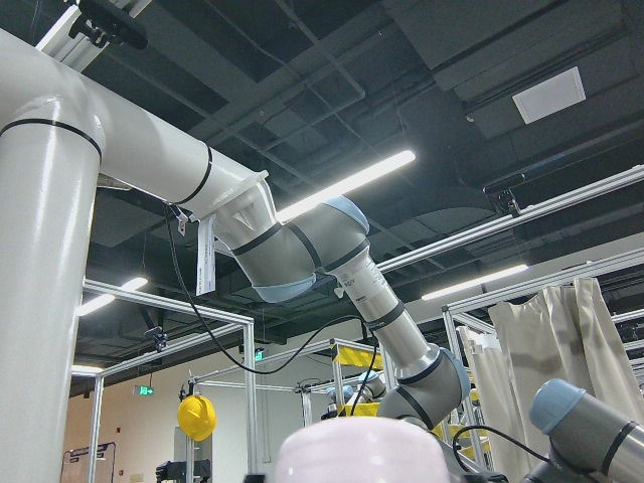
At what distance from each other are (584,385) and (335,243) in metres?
1.279

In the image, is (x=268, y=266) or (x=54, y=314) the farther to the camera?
(x=268, y=266)

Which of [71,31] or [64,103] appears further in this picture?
[64,103]

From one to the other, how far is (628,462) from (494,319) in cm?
148.3

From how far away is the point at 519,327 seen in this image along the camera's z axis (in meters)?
1.903

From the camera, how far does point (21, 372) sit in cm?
46.9

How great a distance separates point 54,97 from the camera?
595 millimetres

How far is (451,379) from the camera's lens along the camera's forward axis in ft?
3.054

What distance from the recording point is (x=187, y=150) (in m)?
0.760

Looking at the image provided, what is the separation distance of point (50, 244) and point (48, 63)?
0.250m

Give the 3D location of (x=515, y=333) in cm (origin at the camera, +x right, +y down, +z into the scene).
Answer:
(78.6, 38.3, 190.0)

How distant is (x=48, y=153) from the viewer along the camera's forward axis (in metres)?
0.566

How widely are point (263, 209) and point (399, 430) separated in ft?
2.154

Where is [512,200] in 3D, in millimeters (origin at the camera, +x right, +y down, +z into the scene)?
(572, -118, 1404)

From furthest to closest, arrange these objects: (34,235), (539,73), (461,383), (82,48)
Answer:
(539,73) → (461,383) → (82,48) → (34,235)

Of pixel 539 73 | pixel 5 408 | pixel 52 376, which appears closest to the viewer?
pixel 5 408

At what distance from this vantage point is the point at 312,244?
35.31 inches

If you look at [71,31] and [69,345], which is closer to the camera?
[69,345]

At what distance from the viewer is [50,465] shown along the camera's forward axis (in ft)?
1.529

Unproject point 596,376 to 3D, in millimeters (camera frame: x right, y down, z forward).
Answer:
(953, 478, 1620)

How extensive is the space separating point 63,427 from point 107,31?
449 mm

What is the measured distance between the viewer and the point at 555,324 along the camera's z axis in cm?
175.5

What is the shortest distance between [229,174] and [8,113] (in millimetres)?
343
